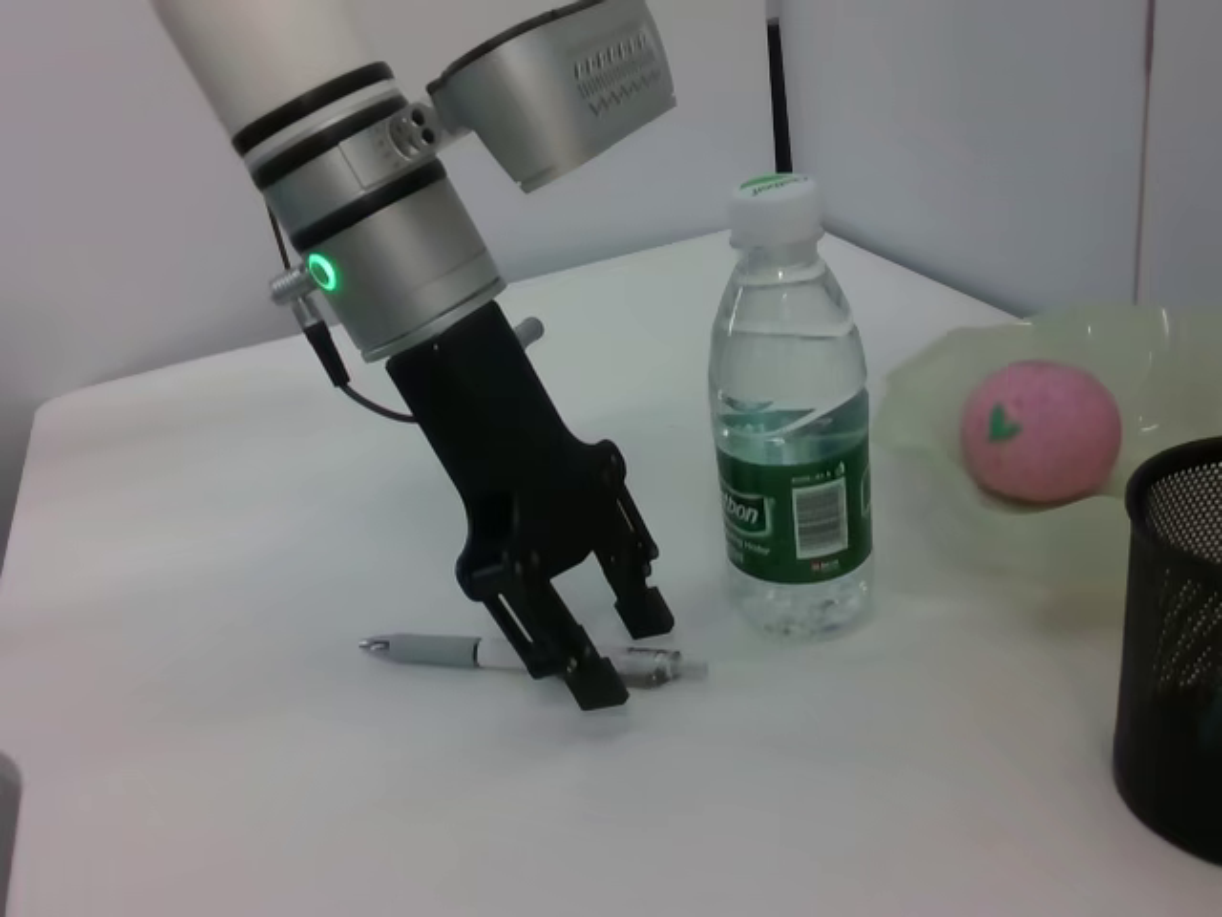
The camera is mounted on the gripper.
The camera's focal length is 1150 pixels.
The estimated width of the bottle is 5.9 centimetres.
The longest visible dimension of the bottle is 18.0 centimetres.
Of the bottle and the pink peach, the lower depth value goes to the bottle.
